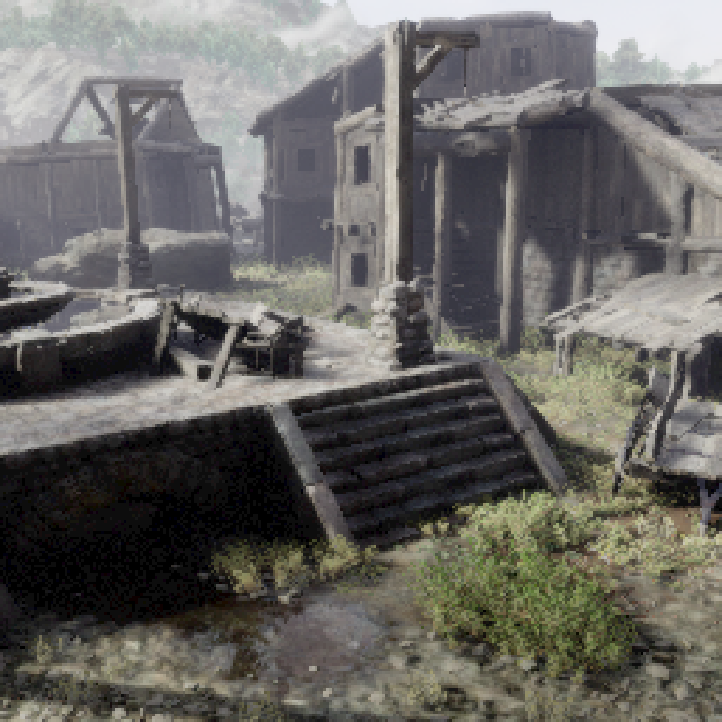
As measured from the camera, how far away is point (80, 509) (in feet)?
33.0

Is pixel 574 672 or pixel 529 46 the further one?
pixel 529 46

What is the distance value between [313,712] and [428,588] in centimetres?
215

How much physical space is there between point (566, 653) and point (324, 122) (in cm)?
3126

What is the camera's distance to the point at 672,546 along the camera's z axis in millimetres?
11204

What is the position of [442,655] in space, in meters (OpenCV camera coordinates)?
(0.74, 2.85, 8.64)

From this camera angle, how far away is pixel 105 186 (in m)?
40.0

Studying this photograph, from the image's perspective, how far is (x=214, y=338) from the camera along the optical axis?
1608cm

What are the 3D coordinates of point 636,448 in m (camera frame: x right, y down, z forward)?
(4.12, 1.39, 14.48)

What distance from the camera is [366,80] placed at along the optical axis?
41298 millimetres

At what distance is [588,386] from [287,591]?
31.0 feet

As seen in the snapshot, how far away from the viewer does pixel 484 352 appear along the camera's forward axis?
21.6 m

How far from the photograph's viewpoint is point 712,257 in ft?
64.4

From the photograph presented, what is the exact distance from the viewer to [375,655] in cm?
860

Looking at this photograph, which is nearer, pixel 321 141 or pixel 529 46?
pixel 529 46

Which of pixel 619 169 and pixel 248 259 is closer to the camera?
pixel 619 169

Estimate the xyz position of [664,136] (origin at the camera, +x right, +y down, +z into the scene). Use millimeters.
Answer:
(6151, -4611, 20221)

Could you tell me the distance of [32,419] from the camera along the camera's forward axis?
36.6 ft

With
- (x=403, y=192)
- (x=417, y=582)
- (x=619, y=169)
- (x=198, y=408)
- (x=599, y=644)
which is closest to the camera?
(x=599, y=644)

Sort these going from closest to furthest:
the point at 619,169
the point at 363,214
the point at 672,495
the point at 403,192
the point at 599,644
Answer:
the point at 599,644 → the point at 672,495 → the point at 403,192 → the point at 619,169 → the point at 363,214

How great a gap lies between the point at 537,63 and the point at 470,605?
27110 millimetres

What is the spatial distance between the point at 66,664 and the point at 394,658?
3182 mm

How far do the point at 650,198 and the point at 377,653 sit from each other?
14759 millimetres
